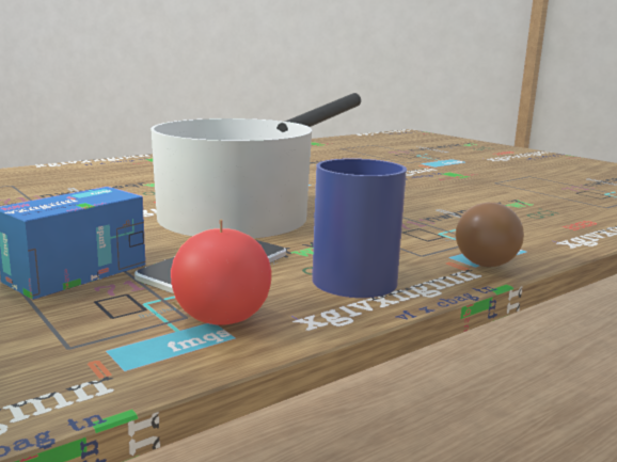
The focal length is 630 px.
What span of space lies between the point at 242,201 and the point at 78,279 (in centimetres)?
21.3

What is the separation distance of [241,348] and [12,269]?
0.778ft

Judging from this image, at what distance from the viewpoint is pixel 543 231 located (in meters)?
0.801

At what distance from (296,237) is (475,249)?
20.7 centimetres

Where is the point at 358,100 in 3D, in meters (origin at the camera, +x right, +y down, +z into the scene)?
(0.075, -0.198, 0.963)

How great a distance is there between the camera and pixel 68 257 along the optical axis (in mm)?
559

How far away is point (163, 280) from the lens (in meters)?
0.574

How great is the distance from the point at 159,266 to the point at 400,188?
0.796ft

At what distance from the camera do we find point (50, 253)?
1.782ft

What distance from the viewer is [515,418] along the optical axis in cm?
166.1

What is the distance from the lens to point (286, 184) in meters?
0.735

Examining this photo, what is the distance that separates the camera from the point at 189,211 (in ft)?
2.370

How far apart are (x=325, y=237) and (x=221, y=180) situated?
7.20 inches

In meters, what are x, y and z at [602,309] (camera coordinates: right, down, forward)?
(1.066, 0.287, 2.365)

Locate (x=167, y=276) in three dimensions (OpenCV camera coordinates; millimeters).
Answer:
(-133, 43, 582)

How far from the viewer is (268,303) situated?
55.3 cm

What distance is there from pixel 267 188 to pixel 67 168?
1.713 ft

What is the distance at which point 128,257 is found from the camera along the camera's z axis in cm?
61.3
